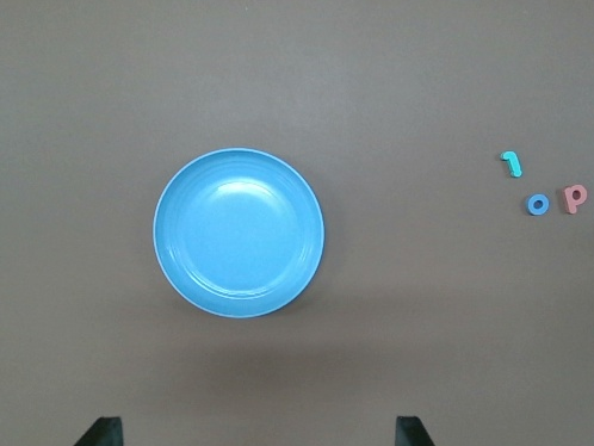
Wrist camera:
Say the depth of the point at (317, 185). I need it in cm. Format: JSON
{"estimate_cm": 56}
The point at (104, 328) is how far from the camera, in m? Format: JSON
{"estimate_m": 0.56}
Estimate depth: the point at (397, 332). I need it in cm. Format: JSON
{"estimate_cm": 57}
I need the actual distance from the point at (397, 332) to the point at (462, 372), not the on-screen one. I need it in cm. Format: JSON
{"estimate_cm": 10}
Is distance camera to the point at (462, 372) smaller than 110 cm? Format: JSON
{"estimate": true}
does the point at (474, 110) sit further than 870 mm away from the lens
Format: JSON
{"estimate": false}
